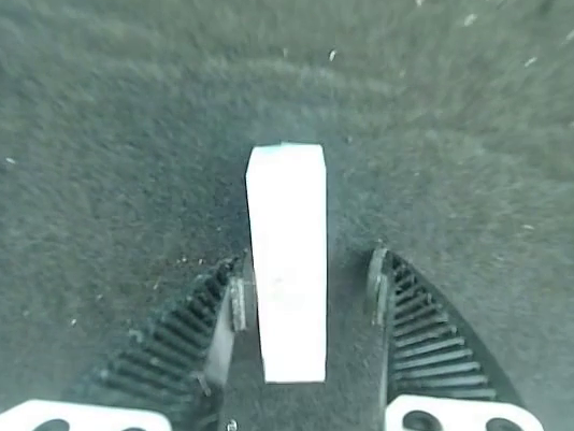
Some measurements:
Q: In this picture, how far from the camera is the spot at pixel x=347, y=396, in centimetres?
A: 15.9
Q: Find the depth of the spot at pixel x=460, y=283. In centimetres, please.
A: 13.5
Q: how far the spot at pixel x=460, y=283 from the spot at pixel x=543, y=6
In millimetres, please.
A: 72
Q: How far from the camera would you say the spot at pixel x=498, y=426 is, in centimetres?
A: 7.7
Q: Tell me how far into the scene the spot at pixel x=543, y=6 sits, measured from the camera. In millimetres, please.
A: 99
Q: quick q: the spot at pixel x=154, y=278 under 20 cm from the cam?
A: Yes.
